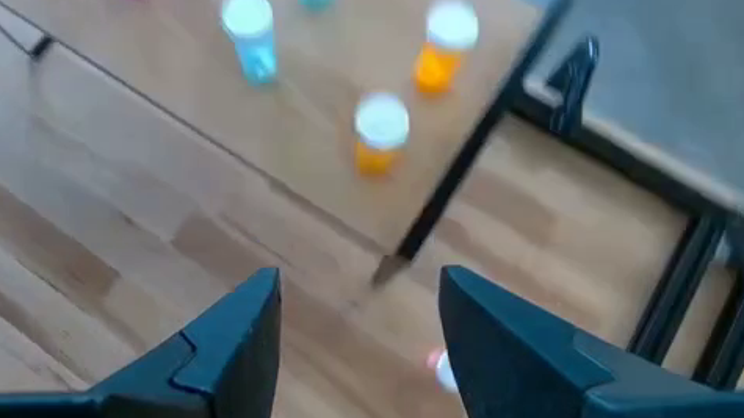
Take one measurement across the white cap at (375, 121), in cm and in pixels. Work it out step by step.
Real size ~ 2.7 cm
Endpoints: (354, 121), (408, 121)
Apparent size = 408 - 354 = 54 px
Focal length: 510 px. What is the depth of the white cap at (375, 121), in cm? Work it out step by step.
Distance = focal length * real size / apparent size = 510 * 2.7 / 54 = 25.5 cm
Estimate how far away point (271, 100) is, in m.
0.33
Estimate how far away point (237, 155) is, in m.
0.32
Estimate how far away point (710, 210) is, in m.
0.44
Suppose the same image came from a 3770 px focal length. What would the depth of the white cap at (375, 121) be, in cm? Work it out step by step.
Distance = focal length * real size / apparent size = 3770 * 2.7 / 54 = 188.5 cm
